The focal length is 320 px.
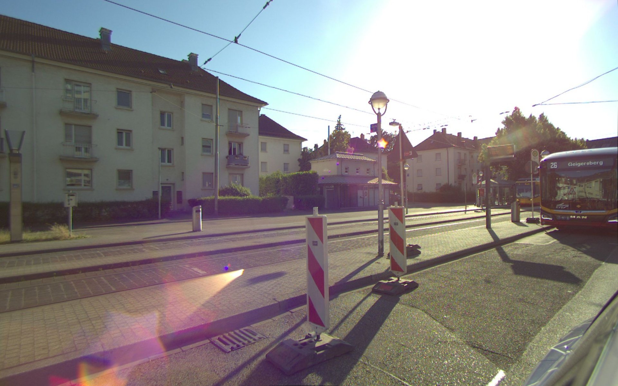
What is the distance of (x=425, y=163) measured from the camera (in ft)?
212

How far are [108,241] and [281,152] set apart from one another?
132ft

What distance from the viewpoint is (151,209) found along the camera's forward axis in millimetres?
21198

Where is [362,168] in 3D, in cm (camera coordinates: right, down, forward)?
(696, -242, 3833)

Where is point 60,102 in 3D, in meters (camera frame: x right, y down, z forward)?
(-16.14, -5.54, 21.13)

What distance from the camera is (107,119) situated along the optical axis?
22.9 m

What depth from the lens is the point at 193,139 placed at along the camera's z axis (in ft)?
88.8

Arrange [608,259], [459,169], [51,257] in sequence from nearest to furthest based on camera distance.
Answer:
1. [608,259]
2. [51,257]
3. [459,169]

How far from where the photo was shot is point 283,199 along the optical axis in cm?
2752

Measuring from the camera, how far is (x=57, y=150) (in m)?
21.0

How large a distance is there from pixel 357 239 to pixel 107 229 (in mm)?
11953

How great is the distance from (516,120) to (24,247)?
200 ft

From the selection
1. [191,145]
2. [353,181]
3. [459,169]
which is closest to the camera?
[191,145]

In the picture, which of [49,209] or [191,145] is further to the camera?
[191,145]

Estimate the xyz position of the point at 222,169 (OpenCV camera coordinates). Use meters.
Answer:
(-7.39, -1.73, 28.78)

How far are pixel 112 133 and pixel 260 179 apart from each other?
55.7 feet

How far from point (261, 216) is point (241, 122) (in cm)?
1126

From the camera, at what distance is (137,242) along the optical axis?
10913 mm

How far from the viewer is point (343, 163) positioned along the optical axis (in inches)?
1421

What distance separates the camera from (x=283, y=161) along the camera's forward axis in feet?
165

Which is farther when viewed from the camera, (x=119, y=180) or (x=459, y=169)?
(x=459, y=169)

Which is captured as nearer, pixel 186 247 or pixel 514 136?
pixel 186 247

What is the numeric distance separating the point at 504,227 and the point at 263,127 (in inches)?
1611
